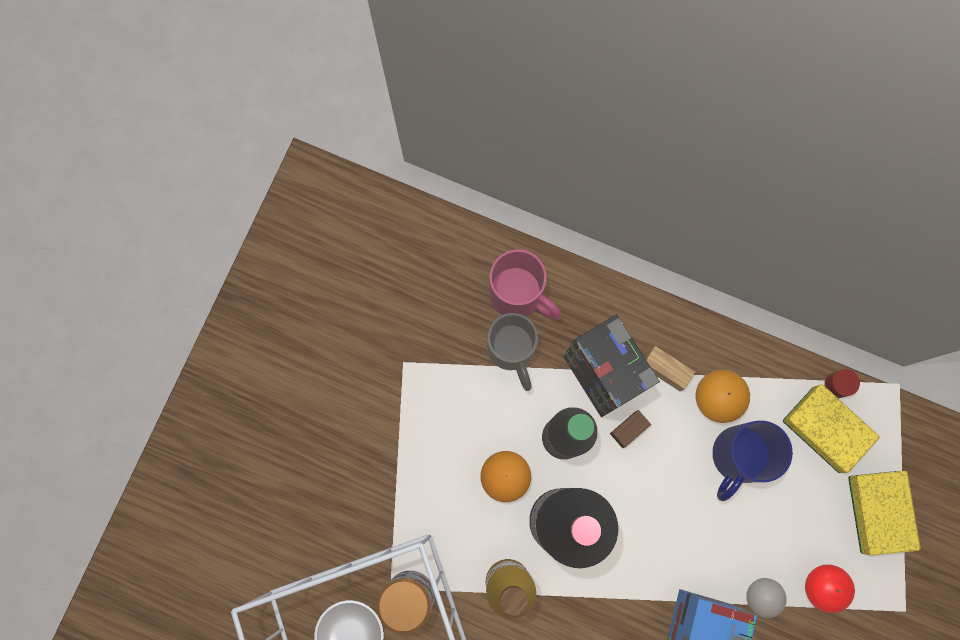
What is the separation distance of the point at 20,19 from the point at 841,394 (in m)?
2.040

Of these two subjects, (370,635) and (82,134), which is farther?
(82,134)

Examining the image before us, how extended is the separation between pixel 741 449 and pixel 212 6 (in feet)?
5.524

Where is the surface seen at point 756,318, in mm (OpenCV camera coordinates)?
(621, -3, 2225)

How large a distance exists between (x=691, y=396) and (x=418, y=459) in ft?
1.261

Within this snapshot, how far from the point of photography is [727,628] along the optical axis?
1.195 metres

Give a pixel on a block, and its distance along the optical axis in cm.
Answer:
(669, 369), 133.6 cm

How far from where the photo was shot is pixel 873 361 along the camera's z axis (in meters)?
2.209

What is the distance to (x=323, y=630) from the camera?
4.261 ft

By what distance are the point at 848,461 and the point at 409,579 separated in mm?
599

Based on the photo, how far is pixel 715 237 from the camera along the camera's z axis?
190.9 cm

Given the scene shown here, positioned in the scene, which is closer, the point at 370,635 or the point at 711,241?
the point at 370,635

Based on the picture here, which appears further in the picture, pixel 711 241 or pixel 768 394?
pixel 711 241

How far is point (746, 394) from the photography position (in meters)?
1.306

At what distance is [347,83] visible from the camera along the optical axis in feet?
7.606

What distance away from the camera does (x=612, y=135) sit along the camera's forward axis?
164.3cm

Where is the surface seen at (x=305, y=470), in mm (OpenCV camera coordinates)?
(-237, 204, 1346)

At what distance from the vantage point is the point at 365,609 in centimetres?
129.9

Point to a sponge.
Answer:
(831,429)
